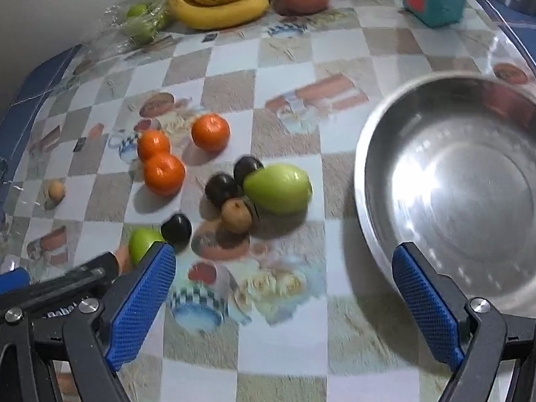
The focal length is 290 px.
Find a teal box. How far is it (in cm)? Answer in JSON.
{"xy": [435, 1], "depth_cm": 28.9}
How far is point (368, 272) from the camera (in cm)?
20.1
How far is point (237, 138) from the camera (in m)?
0.289
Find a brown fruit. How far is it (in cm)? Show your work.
Pixel: (236, 215)
Edge pixels: (232, 199), (240, 234)
Span in the image = √((240 - 232)² + (234 - 199)²) = 36 px
True span ≈ 2.8 cm
Distance = focal length × true span / span in the image = 290 × 2.8 / 36 = 22.6 cm
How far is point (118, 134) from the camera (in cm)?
33.2
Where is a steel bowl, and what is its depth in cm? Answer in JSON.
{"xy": [464, 169], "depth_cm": 22.4}
